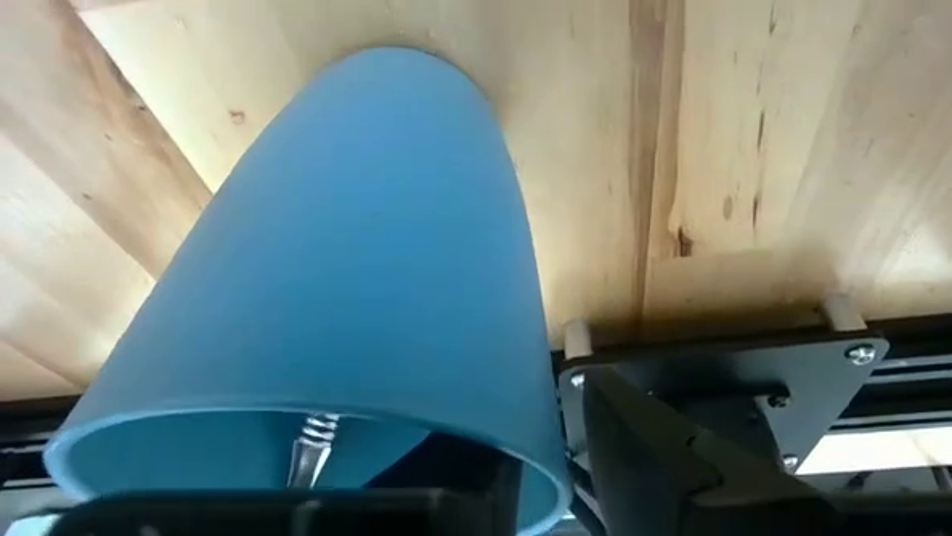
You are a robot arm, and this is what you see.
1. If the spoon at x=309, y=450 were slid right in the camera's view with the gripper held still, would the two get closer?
Yes
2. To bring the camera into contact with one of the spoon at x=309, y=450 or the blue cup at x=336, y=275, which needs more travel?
The spoon
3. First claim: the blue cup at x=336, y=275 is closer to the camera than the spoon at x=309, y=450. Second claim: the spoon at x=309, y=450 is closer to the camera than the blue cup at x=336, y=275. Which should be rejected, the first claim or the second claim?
The second claim
